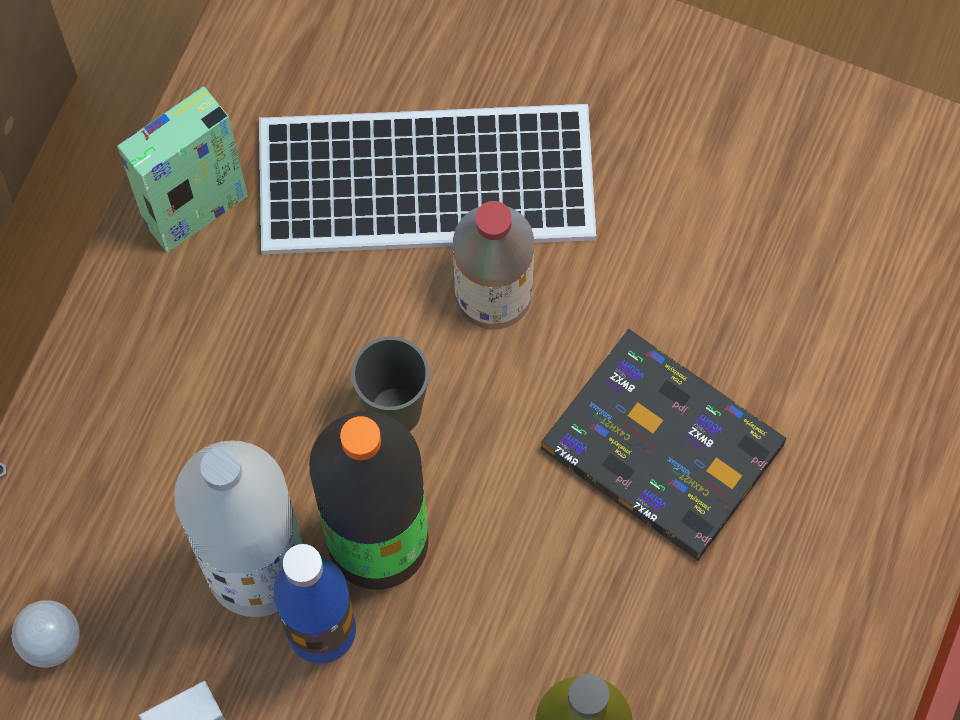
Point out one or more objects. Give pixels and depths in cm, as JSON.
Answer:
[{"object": "keyboard", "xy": [422, 176], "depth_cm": 234.6}, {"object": "cup", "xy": [392, 379], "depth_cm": 227.7}]

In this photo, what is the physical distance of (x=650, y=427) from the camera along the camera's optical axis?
226.1cm

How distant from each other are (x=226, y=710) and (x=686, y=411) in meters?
0.473

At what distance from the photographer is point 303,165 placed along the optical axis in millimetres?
2350

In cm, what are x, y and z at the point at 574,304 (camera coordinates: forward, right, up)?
(232.4, 8.5, 5.0)

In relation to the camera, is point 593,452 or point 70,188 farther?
point 70,188

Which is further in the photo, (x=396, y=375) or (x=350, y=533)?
(x=396, y=375)

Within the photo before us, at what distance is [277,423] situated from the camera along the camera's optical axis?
2290 millimetres

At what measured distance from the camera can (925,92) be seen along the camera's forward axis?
2.388 m

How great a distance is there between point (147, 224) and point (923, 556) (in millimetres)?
747

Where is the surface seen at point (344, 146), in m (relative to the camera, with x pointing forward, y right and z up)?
(2.356, -0.123, 0.194)

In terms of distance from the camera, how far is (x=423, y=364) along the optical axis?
2.199 metres

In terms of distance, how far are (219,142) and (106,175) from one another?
105.4 centimetres

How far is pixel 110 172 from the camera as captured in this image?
3.247 m

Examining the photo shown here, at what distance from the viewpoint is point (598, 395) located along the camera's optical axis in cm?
227.0

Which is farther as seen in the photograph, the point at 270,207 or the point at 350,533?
the point at 270,207

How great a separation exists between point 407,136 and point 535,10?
17.8 cm

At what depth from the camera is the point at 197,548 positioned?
2056 millimetres
